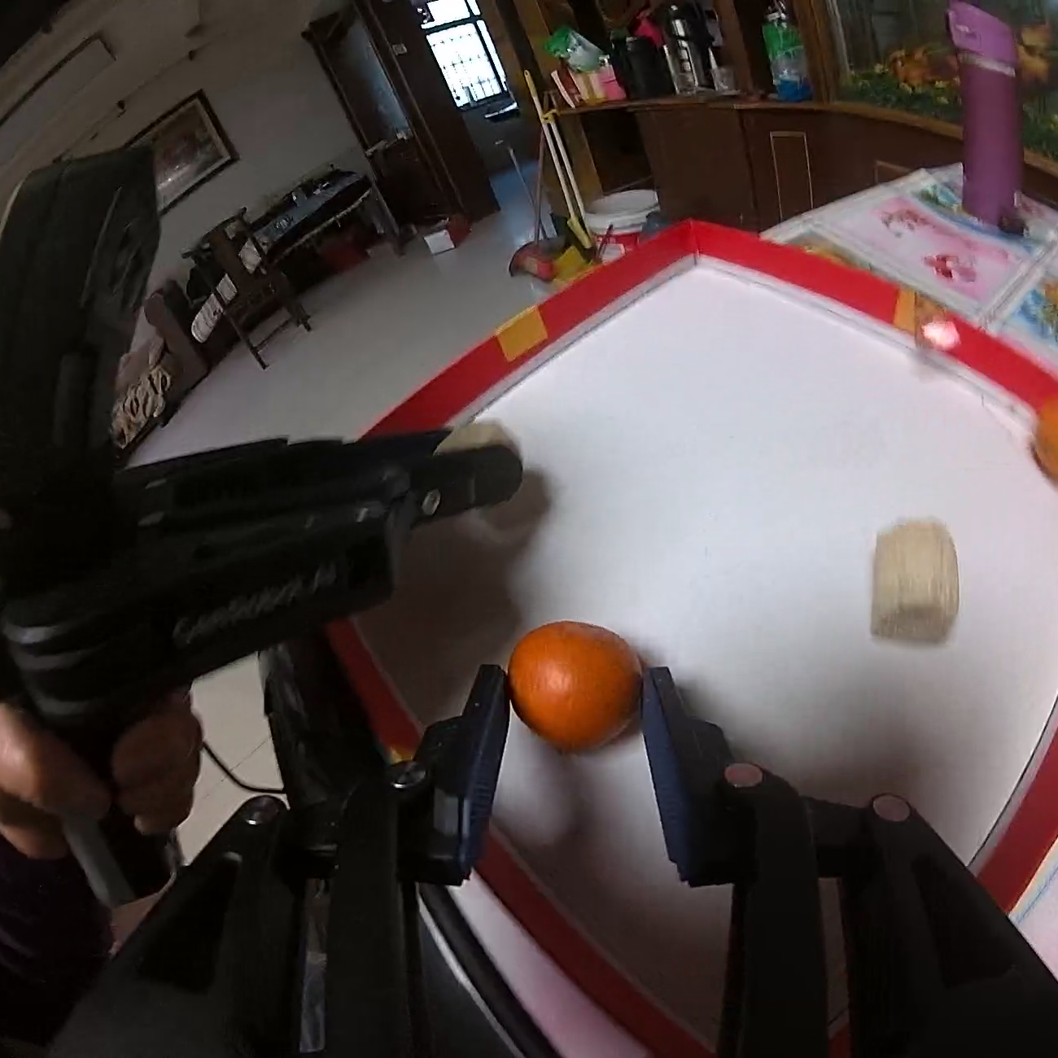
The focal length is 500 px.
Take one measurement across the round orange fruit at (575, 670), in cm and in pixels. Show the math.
True size: about 3.3 cm
Endpoints: (564, 753), (582, 623)
Apparent size = sqrt((582 - 564)^2 + (753 - 623)^2) = 131 px
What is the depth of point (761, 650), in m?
0.129
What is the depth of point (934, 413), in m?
0.155
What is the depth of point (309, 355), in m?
2.286
